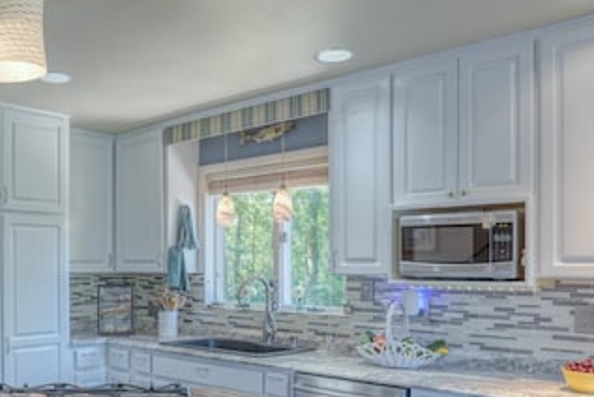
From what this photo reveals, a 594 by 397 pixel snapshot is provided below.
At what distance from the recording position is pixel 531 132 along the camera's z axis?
2942 mm

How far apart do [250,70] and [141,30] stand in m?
0.75

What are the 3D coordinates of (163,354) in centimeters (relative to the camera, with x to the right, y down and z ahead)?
(-83, 98, 379)

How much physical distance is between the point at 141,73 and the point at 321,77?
958 mm

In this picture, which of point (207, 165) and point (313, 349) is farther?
point (207, 165)

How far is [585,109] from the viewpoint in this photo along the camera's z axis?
9.30 ft

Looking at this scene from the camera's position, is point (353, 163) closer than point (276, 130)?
Yes

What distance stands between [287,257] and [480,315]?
1307 mm

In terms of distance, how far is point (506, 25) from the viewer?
9.60ft

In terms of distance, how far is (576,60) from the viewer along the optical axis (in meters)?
2.88

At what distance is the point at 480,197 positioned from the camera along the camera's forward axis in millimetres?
3053

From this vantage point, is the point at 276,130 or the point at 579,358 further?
the point at 276,130

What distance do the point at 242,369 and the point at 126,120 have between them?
1.97 meters

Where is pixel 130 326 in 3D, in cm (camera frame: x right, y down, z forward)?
(-130, 100, 474)

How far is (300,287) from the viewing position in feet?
13.3

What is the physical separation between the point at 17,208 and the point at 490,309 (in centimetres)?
273

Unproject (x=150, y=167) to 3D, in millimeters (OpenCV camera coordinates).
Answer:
(-1044, -223, 4446)

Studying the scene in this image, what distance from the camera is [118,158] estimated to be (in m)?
4.68

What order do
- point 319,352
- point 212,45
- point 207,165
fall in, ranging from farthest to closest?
1. point 207,165
2. point 319,352
3. point 212,45

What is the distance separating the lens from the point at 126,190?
180 inches

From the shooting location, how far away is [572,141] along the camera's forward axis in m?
2.85

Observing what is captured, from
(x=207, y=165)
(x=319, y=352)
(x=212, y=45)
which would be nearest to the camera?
(x=212, y=45)

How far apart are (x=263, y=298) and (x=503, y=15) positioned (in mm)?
2177
